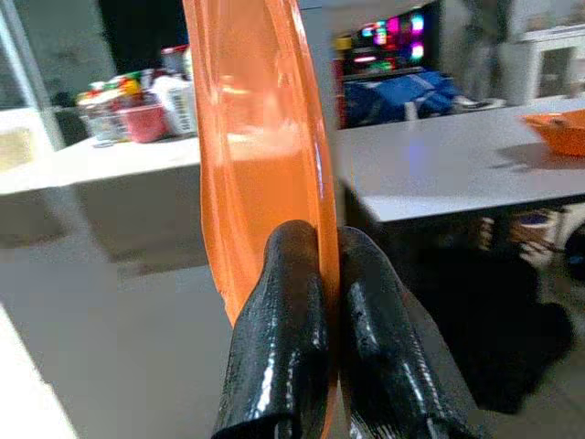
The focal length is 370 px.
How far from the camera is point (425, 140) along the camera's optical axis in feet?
3.091

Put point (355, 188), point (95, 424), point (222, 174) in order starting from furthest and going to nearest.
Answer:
point (95, 424) > point (355, 188) > point (222, 174)

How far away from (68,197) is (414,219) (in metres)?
0.545

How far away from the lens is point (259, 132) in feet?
0.475

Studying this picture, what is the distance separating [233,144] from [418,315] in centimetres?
13.2

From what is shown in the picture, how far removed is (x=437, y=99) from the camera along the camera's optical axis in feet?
4.042

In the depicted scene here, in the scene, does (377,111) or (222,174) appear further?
(377,111)

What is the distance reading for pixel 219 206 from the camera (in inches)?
8.38

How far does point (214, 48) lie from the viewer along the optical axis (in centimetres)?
16.6

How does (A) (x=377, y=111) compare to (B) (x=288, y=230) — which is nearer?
(B) (x=288, y=230)

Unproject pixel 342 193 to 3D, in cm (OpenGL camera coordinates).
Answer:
(9.1, 3.8, -68.4)

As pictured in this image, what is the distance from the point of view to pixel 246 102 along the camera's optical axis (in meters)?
0.150

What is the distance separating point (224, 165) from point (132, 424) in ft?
2.940

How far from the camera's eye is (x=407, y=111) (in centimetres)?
119.6

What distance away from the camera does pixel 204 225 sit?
0.238m

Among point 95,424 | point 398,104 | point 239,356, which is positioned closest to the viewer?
point 239,356

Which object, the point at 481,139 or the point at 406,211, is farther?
the point at 481,139

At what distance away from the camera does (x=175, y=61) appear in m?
1.009

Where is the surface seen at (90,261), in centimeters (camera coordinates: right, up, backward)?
(-36.4, -8.5, -66.1)

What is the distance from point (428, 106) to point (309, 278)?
1.293 m

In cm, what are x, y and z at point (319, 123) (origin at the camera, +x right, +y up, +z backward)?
(0.5, 1.8, -7.4)

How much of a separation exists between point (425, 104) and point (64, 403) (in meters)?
1.287

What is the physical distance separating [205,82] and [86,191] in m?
0.507
